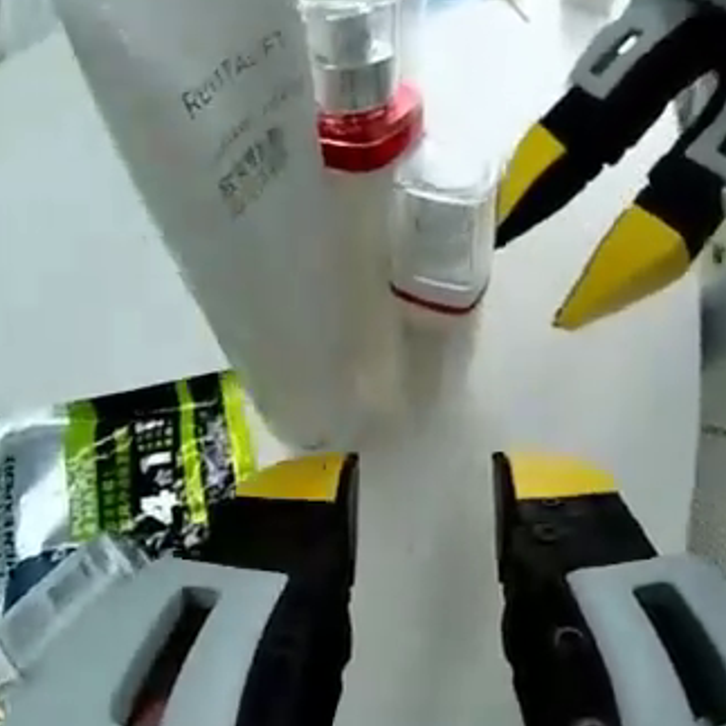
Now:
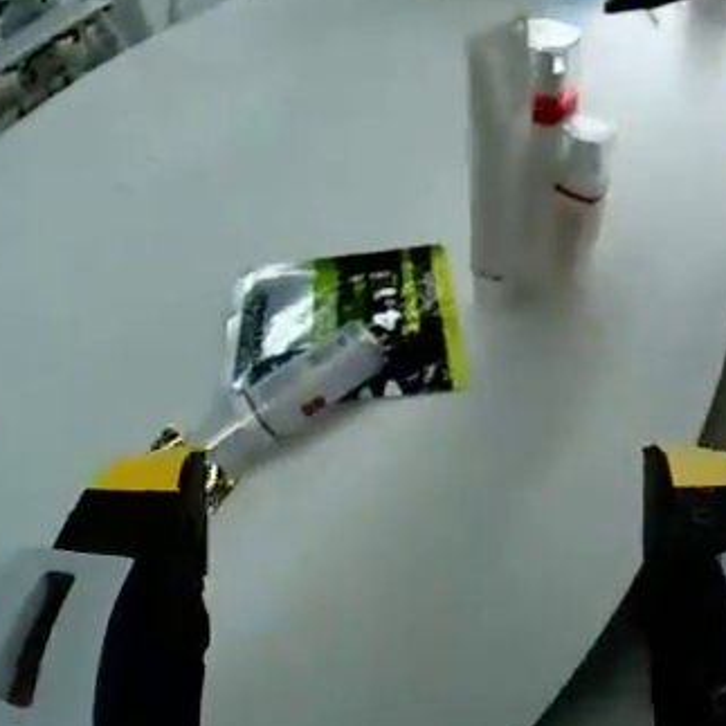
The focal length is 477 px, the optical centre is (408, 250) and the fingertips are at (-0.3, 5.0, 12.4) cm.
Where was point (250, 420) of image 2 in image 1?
[10, 669]
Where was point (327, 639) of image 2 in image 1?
out of view
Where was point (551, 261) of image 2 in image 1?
[402, 398]
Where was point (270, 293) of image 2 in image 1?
[18, 456]
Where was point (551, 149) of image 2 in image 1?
[376, 215]
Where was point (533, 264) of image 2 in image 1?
[372, 403]
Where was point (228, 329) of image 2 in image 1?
out of view
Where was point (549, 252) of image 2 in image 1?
[397, 386]
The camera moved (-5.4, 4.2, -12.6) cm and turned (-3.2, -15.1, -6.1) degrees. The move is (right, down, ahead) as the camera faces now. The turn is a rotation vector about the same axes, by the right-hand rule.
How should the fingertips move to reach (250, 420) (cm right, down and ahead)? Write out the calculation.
Match in image 1: (10, 669)
Lens distortion: too large to triangulate
Depth by eye ≈ 24.8 cm
Right of the camera ≈ -9.0 cm
Down from the camera ≈ 9.7 cm
Offset = (right, down, depth) − fingertips = (-9.0, 9.7, 24.8) − (-0.3, 5.0, 12.4) = (-8.7, 4.7, 12.4) cm
Would closing now pinch that exact spot? no
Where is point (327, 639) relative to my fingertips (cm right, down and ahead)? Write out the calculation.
Match in image 1: out of view, so can't triangulate
Depth by eye ≈ 17.9 cm
Right of the camera ≈ -4.2 cm
Down from the camera ≈ 19.7 cm
Offset = (right, down, depth) − fingertips = (-4.2, 19.7, 17.9) − (-0.3, 5.0, 12.4) = (-3.9, 14.7, 5.5) cm
Would closing now pinch that exact spot? no
